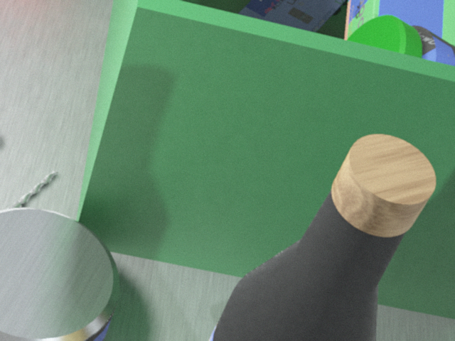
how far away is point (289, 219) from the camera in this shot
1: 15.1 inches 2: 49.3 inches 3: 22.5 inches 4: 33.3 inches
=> 3
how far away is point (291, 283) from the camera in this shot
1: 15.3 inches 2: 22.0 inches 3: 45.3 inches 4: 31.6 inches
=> 1
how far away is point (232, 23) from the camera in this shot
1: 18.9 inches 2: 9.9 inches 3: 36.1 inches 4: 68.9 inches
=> 1
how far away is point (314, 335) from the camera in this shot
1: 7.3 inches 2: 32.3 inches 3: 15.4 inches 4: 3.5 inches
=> 3
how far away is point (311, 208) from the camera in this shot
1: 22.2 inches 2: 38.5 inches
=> 1
